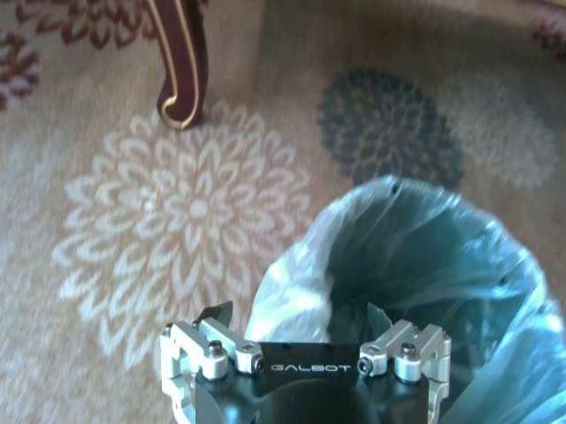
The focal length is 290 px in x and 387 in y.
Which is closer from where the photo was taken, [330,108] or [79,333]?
[79,333]

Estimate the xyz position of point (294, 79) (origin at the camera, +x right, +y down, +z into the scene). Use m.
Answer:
(0.023, -0.270, 0.777)

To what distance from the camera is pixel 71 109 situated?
628mm

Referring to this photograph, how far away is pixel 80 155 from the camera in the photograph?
22.97 inches

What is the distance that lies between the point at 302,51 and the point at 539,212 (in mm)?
689

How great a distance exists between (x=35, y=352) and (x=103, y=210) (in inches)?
7.82

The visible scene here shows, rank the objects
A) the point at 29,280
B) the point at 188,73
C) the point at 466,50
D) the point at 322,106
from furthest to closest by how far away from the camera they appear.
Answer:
the point at 466,50 → the point at 322,106 → the point at 188,73 → the point at 29,280

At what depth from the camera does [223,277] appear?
523 mm

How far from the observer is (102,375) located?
43.3 cm

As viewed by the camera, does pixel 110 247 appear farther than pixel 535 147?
No

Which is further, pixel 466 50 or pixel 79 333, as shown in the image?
pixel 466 50

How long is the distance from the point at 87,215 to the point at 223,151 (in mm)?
276

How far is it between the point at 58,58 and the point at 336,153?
26.99 inches

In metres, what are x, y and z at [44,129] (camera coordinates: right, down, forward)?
(-0.505, -0.129, 0.596)

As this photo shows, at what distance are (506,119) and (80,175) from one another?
110.2 centimetres

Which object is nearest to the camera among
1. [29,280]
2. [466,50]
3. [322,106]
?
[29,280]

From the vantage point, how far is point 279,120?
27.78 inches

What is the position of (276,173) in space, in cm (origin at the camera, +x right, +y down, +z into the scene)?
(-2.2, -6.4, 63.8)

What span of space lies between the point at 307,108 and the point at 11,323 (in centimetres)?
65.3

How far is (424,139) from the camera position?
0.753 m

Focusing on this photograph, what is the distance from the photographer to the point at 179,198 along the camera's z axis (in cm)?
57.9

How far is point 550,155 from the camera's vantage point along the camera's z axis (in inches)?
31.41

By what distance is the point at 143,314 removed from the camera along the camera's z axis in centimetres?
47.8
